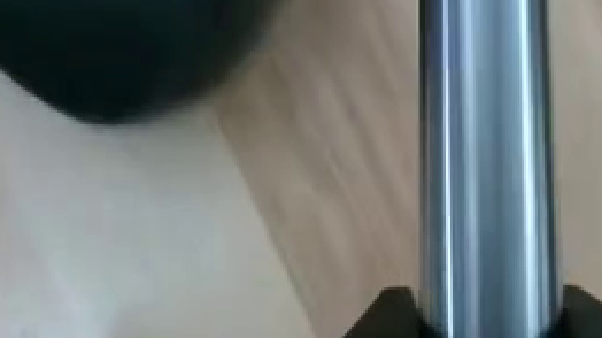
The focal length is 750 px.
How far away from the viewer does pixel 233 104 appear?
17.1cm

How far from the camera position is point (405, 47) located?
17.3cm

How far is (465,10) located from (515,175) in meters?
0.022

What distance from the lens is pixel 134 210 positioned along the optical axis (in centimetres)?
16.8

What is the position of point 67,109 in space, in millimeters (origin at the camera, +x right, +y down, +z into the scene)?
(-43, -11, 151)

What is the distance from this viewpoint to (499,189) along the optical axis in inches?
3.34

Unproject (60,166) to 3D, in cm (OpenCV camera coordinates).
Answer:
(-5.0, 0.0, 17.0)

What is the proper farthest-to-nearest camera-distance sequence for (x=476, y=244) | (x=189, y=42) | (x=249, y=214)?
(x=249, y=214), (x=189, y=42), (x=476, y=244)

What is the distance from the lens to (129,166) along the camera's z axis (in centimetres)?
16.9

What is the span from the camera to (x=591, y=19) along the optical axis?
174mm

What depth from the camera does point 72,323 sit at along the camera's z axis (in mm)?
164

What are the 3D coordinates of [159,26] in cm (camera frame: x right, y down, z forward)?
(-2.5, -2.6, 14.4)

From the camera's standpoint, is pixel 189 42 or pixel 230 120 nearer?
pixel 189 42

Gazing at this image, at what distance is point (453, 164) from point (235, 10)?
72 mm

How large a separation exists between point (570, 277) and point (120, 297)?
9.9 cm

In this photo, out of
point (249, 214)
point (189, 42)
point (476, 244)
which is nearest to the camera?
point (476, 244)

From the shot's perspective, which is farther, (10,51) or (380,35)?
(380,35)

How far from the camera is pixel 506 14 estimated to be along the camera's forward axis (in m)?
0.089

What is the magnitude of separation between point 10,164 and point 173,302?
0.045m

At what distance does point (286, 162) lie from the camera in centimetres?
16.9

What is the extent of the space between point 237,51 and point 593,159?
8.5 centimetres

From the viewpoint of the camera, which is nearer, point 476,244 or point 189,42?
point 476,244

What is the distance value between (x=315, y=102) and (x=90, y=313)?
6.5cm
